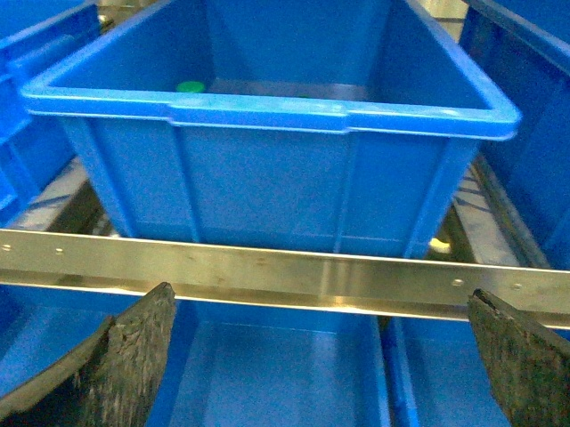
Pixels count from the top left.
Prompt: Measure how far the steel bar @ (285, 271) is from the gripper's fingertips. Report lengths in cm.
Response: around 21.0 cm

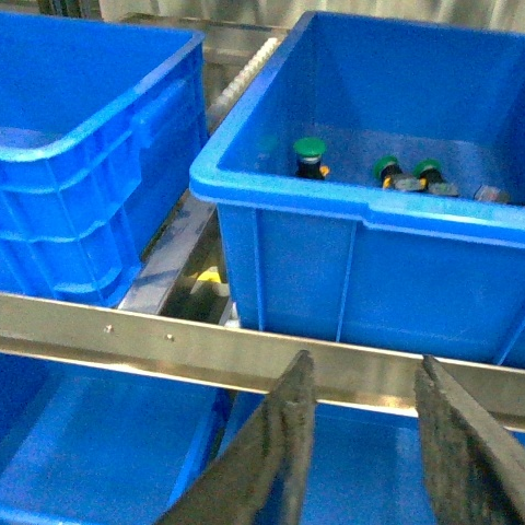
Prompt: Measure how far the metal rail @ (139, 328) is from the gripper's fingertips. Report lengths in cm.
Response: around 30.2 cm

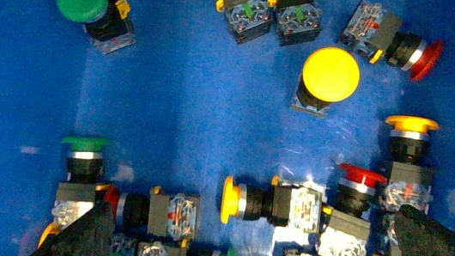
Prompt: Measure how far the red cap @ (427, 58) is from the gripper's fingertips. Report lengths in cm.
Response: around 24.2 cm

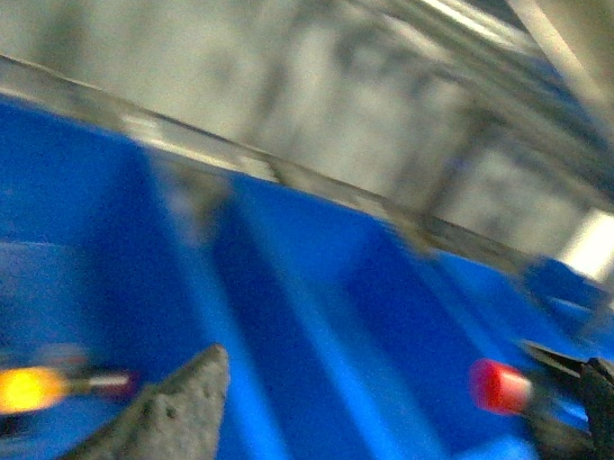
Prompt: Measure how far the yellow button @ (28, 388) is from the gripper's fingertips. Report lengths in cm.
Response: around 37.2 cm

